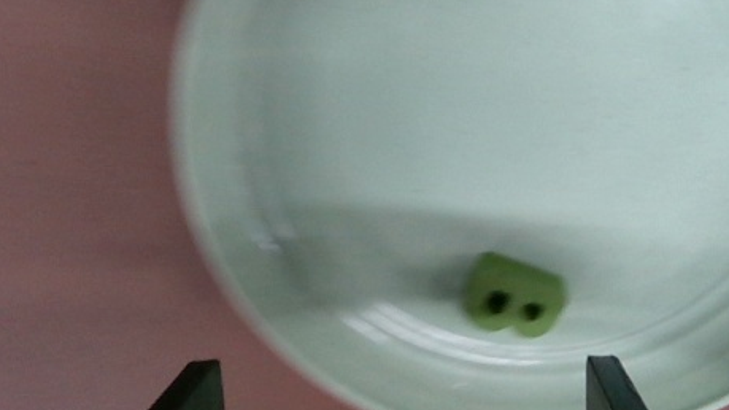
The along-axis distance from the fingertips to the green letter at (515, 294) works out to 3 centimeters.
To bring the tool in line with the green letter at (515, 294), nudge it right.
